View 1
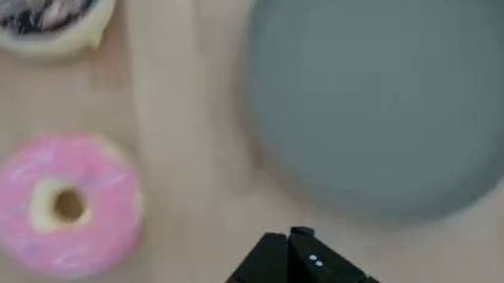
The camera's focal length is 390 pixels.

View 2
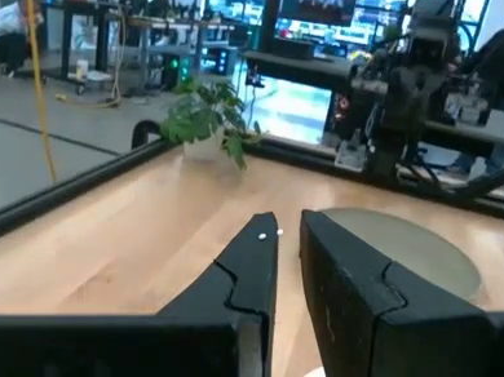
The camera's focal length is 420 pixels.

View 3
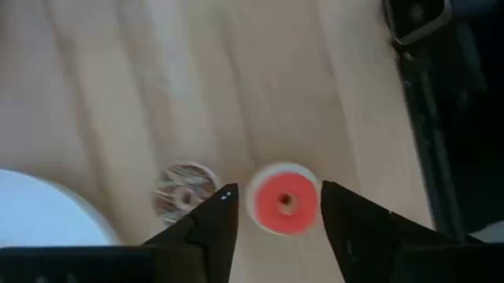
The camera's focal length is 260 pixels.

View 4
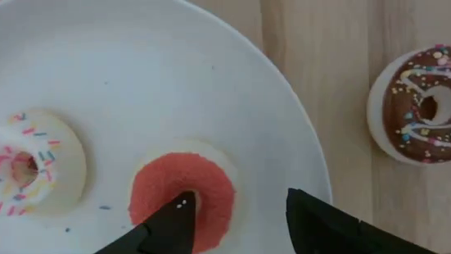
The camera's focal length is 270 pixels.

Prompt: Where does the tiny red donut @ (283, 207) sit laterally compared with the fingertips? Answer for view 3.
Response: right: 0.9 centimeters

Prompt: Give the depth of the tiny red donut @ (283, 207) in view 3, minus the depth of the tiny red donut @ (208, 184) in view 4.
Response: 6.3 centimeters

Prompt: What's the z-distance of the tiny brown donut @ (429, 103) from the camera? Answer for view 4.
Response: roughly 11.2 centimeters

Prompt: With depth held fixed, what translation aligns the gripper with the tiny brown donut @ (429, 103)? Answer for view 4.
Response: right: 8.2 centimeters and up: 3.6 centimeters

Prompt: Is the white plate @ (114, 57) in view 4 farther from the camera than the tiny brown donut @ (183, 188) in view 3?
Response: nope

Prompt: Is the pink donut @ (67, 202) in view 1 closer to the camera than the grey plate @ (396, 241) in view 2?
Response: yep

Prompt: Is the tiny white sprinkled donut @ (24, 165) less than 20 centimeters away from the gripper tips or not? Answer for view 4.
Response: yep

